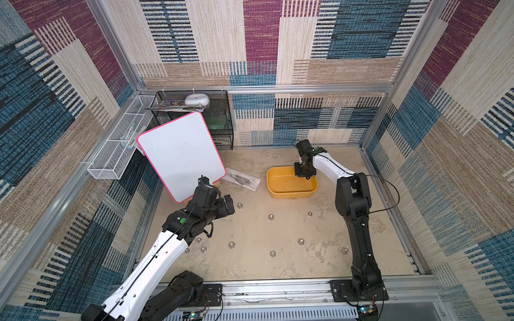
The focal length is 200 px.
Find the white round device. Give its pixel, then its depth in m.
(199, 99), 0.904 m
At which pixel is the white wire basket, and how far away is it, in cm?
(111, 161), 71.6 cm
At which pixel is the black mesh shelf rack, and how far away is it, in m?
(213, 105), 1.044 m
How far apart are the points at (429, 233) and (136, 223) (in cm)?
124.2
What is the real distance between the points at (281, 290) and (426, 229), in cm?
62.7
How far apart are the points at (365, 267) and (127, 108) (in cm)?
107.4
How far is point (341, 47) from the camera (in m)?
0.833
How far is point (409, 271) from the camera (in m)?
0.809
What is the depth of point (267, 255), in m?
0.841
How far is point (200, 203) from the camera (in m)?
0.551
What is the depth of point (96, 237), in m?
0.708
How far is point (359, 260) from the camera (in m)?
0.657
